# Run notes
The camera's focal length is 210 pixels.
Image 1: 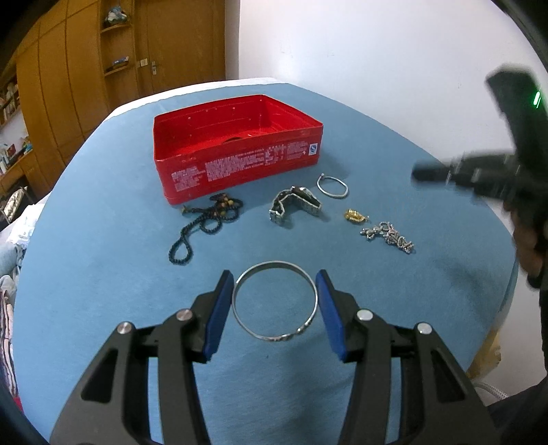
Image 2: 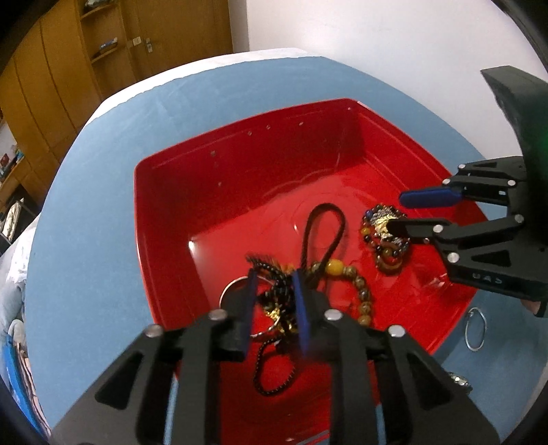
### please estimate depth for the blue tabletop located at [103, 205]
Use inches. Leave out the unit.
8.5

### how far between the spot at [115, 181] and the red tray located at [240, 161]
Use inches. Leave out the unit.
8.1

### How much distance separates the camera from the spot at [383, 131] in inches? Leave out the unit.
7.6

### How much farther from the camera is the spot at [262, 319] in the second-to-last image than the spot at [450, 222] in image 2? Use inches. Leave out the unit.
2.3

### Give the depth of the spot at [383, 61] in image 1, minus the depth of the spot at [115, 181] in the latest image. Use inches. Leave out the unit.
9.3

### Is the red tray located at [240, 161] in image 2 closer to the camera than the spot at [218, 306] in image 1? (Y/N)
N

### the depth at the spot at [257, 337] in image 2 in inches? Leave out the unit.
5.4

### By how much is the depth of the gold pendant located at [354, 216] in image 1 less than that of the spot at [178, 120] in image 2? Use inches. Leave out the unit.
3.2

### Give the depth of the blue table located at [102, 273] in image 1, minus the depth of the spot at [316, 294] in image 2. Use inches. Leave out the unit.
3.1

